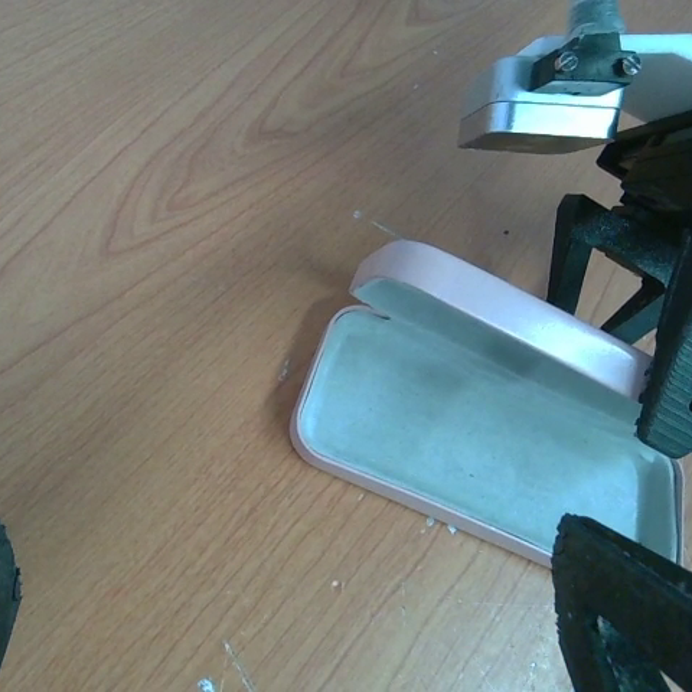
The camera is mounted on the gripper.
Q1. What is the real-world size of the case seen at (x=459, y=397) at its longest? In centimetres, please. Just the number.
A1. 17.1

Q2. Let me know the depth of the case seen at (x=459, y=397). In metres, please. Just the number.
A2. 0.243

